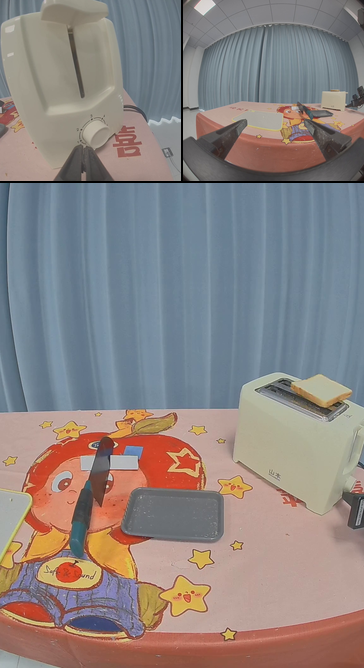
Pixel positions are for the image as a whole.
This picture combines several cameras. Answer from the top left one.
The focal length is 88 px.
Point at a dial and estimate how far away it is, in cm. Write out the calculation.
Location: (95, 133)
Edge pixels: (86, 144), (105, 124)
Size in pixels = sqrt((105 - 86)^2 + (144 - 124)^2) = 28 px
Physical size: about 2.8 cm
Distance from the camera = focal length * physical size / size in pixels = 88 * 2.8 / 28 = 8.8 cm
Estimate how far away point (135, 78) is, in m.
0.83
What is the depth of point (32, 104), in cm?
6.3
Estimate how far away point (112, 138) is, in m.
0.12
